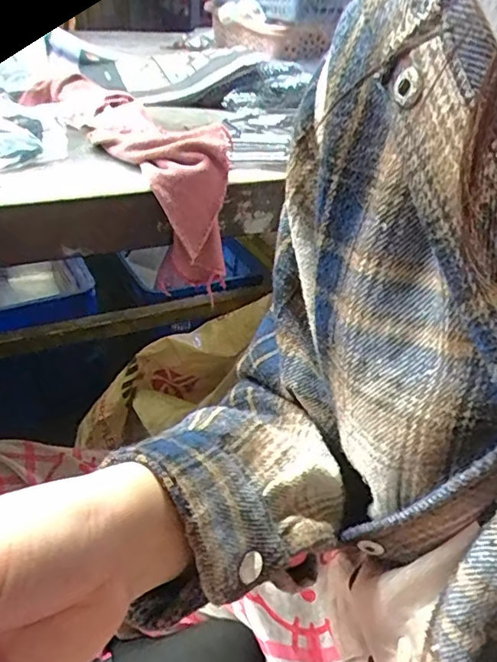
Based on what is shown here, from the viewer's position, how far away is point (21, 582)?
5.72 inches

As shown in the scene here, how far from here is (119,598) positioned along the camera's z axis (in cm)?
18.4

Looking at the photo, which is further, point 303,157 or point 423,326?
point 303,157

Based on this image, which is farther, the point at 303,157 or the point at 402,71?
the point at 303,157

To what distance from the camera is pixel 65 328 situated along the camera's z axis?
3.637 ft

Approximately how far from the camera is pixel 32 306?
44.18 inches

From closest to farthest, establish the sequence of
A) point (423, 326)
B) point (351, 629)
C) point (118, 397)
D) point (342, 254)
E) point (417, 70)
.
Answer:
point (417, 70) < point (423, 326) < point (342, 254) < point (351, 629) < point (118, 397)

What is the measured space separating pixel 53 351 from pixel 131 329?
0.174 m

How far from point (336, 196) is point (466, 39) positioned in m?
0.080

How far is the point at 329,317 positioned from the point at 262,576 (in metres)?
0.127

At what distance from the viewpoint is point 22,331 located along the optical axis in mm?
1087

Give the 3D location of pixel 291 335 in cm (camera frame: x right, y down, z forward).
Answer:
(2.5, 0.3, 31.2)

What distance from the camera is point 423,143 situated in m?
0.197

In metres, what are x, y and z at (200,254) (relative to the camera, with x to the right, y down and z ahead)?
(-0.040, -0.064, 0.444)

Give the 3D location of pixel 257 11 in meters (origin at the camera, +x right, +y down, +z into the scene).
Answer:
(0.013, -0.466, 0.774)

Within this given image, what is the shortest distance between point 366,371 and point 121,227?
0.276 meters

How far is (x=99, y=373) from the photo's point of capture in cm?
125.9

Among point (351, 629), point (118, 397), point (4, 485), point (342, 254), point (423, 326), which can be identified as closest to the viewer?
point (423, 326)

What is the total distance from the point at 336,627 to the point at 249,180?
353 mm

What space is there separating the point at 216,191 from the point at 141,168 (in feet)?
0.212

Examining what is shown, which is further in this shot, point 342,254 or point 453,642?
point 342,254

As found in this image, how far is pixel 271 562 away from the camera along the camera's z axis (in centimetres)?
25.1

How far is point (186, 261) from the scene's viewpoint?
0.453 meters
